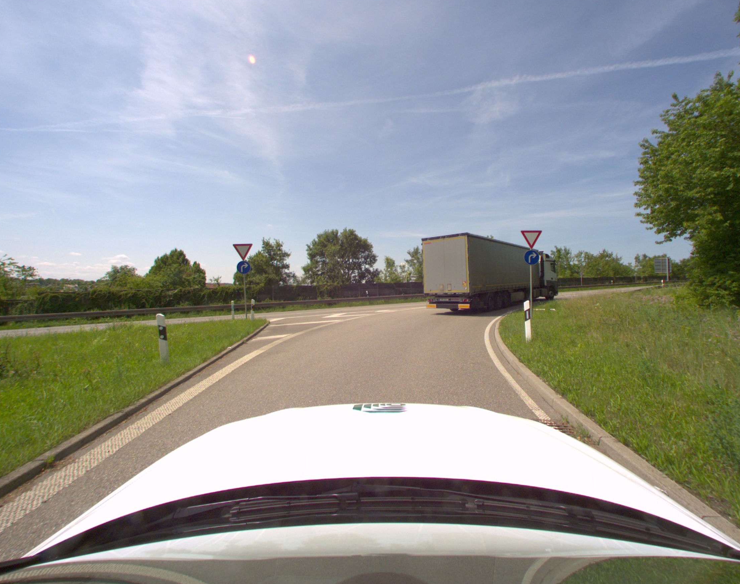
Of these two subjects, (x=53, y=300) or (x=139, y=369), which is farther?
(x=53, y=300)

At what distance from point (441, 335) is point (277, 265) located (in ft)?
109

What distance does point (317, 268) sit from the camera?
41320mm

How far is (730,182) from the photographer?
10812mm

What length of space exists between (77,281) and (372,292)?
24337 mm

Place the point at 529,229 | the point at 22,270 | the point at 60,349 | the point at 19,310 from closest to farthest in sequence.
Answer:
the point at 60,349 → the point at 529,229 → the point at 19,310 → the point at 22,270

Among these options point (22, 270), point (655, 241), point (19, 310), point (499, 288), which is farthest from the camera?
point (22, 270)

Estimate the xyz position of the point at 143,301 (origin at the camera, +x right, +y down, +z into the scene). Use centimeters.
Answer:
(-1551, 60, 2250)

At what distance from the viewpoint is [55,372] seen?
5.26 metres

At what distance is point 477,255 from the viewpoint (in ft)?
52.3

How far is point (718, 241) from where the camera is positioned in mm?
12382

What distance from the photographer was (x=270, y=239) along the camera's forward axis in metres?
38.6

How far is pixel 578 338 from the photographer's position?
779 cm

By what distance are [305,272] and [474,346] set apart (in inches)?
1414

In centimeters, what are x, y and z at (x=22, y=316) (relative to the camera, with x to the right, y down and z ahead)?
(-2006, 138, 1906)

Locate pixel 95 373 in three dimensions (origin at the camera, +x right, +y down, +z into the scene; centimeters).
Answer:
(-433, 127, 522)

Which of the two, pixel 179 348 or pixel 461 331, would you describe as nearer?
pixel 179 348

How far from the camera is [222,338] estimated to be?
8.58 metres

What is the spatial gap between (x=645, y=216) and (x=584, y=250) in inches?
2091

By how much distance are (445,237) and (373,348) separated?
31.3 feet

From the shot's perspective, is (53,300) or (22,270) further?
(22,270)

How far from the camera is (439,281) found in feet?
52.5

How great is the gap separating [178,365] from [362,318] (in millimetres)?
10723
